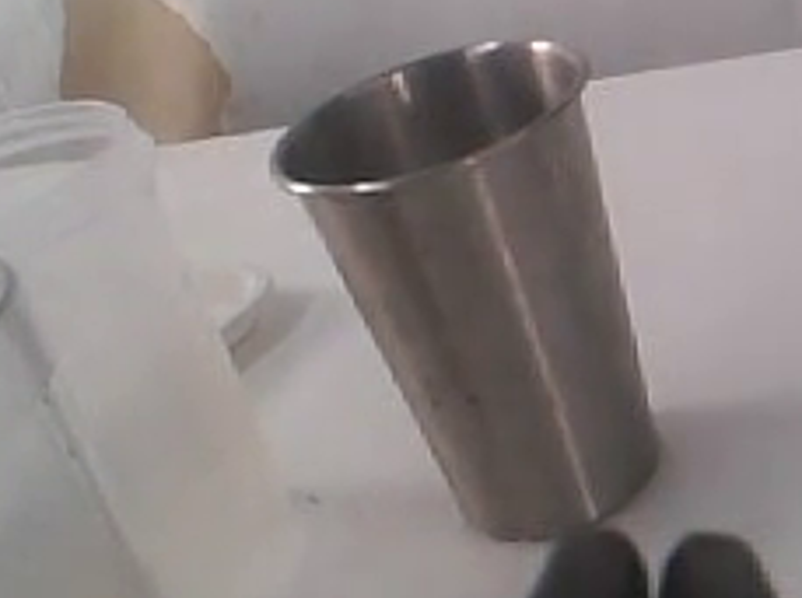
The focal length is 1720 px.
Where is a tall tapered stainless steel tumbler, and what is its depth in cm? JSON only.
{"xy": [446, 180], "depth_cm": 41.4}
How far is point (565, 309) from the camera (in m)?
0.451
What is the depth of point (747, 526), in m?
0.463
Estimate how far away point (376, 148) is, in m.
0.481
